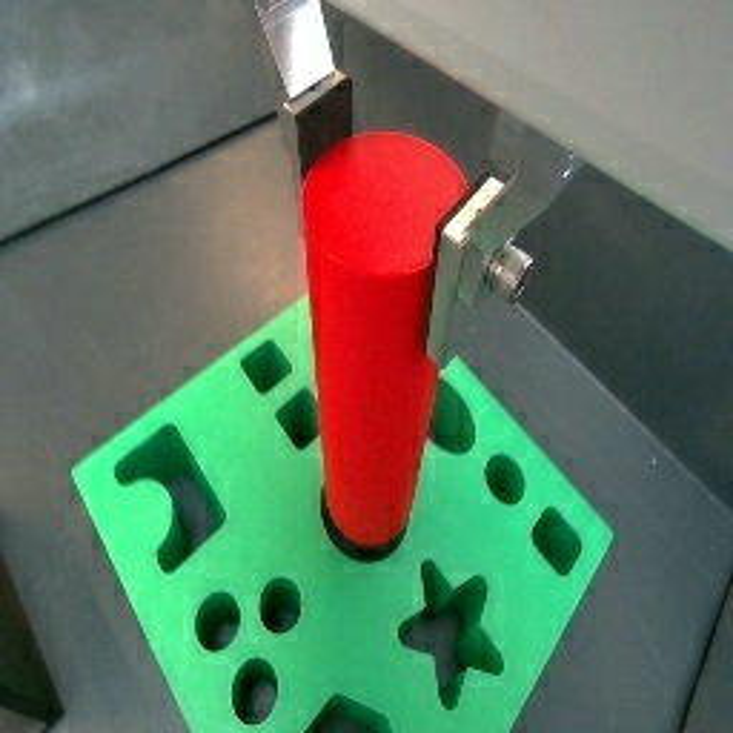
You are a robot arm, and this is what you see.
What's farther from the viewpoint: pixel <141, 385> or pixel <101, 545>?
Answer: pixel <141, 385>
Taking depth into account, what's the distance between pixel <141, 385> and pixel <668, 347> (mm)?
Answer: 412 millimeters
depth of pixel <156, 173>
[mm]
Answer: 451 millimeters
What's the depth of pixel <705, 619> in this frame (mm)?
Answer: 312 millimeters
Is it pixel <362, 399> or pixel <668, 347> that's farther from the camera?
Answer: pixel <668, 347>
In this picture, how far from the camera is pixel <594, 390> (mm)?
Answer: 394 millimeters
